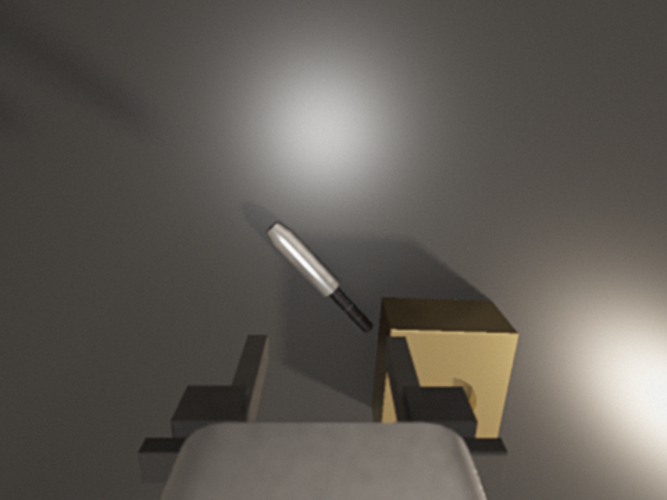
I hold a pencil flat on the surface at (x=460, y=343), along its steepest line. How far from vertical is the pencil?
~90°
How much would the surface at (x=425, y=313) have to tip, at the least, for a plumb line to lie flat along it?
~0°
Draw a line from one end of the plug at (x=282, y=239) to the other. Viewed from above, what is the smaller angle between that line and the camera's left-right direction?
~49°
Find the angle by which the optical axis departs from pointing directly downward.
~19°
